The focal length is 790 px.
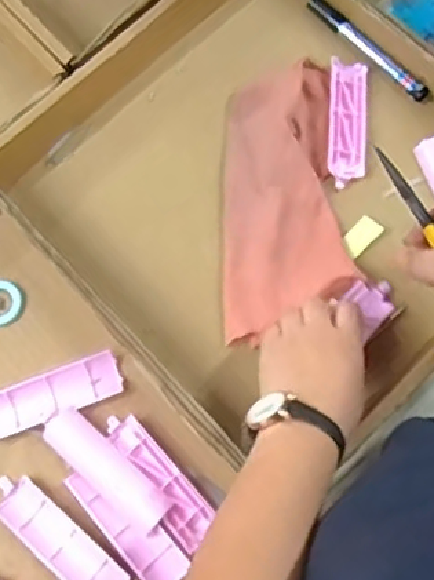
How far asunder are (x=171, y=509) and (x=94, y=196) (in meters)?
0.271

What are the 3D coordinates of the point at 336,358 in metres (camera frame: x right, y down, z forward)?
(0.083, 0.047, 0.554)

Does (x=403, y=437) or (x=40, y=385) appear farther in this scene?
(x=40, y=385)

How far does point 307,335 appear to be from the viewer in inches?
22.42

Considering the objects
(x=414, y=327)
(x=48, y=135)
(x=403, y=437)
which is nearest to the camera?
(x=403, y=437)

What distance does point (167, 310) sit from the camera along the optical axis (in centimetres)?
67.3

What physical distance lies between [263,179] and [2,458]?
309 millimetres

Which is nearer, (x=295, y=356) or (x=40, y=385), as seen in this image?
(x=295, y=356)

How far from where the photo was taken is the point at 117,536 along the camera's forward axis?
2.026 ft

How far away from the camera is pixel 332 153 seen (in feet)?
2.193

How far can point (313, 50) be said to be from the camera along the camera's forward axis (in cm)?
70.1

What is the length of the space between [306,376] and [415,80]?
0.984 feet

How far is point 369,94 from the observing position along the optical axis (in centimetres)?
68.4

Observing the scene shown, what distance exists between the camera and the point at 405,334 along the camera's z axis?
2.077ft

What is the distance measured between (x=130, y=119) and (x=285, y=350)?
0.278 m

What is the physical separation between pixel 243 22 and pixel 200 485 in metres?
0.409

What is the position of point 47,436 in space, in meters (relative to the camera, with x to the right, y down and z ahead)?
(-0.133, 0.114, 0.638)

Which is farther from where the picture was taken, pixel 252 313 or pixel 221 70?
pixel 221 70

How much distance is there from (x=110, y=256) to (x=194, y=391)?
5.45 inches

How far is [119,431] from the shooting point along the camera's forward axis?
2.085 feet

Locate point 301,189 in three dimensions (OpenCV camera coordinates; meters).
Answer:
(0.071, -0.085, 0.660)

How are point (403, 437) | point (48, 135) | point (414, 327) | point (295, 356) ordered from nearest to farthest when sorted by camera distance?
point (403, 437) < point (295, 356) < point (414, 327) < point (48, 135)

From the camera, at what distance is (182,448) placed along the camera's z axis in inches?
24.75
